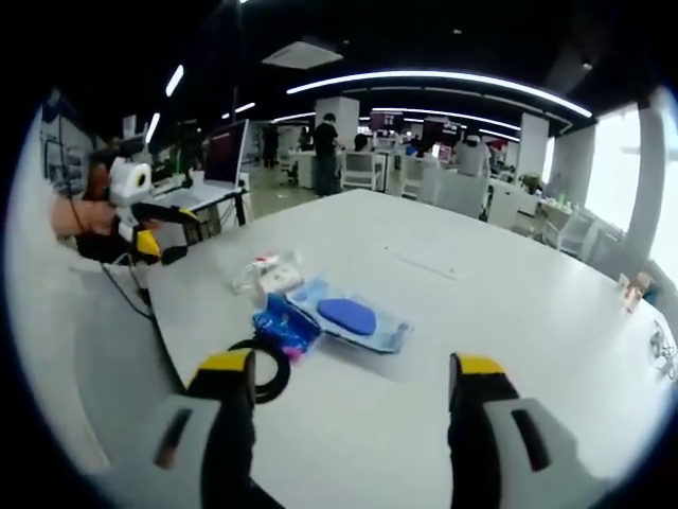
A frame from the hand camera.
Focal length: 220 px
Q: I'd like to know which is nearer the camera: the surface at (x=337, y=409) or the surface at (x=224, y=237). Answer in a sentence.
A: In the depth comparison of the surface at (x=337, y=409) and the surface at (x=224, y=237), the closer one is the surface at (x=337, y=409).
Q: how far between the surface at (x=224, y=237) and the surface at (x=474, y=409)
Measure in metres. A rough figure will do. Answer in a sentence.
A: A straight line from the surface at (x=224, y=237) to the surface at (x=474, y=409) would be 0.80 m long.
Q: The surface at (x=326, y=162) vs the surface at (x=281, y=165), which is nearer the lens? Answer in a sentence.
A: Looking at the surface at (x=326, y=162) and the surface at (x=281, y=165), what sits nearer the lens is the surface at (x=326, y=162).
